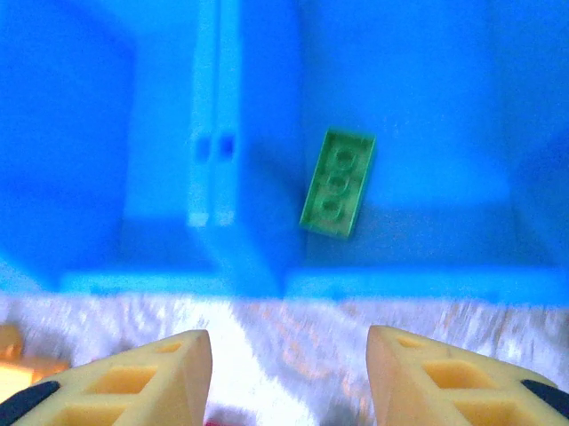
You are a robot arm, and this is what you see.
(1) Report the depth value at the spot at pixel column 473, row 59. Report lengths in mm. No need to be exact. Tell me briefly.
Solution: That's 222mm.
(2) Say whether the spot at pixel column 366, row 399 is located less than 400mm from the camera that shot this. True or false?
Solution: True
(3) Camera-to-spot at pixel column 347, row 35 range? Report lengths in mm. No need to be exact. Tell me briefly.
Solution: 249mm, roughly.
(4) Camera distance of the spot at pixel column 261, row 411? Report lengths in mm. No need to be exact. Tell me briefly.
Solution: 231mm or so.
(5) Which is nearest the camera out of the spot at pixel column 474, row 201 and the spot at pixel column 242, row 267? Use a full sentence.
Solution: The spot at pixel column 242, row 267 is nearer the lens.
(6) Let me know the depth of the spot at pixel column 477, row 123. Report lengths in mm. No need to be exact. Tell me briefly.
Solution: It's roughly 215mm from the lens.
